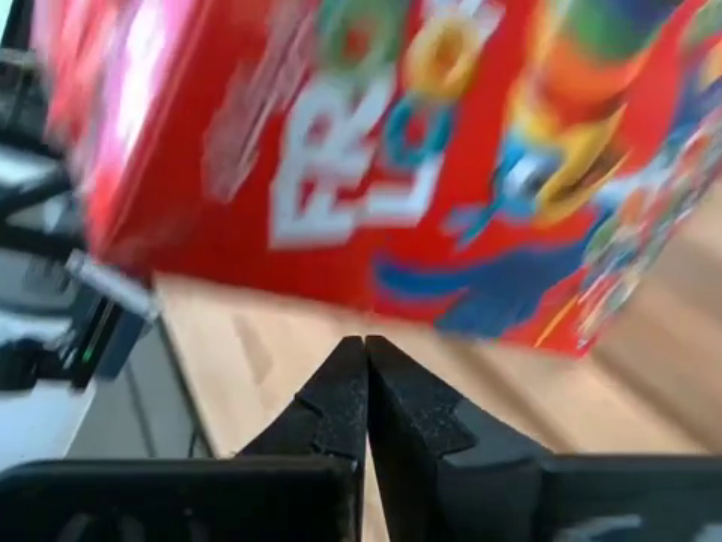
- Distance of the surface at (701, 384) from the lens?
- The depth is 0.252 metres.
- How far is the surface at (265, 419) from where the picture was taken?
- It's 0.478 metres away.
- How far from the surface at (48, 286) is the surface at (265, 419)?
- Around 1.774 metres.
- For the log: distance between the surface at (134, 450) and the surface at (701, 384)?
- It's about 2.881 metres.
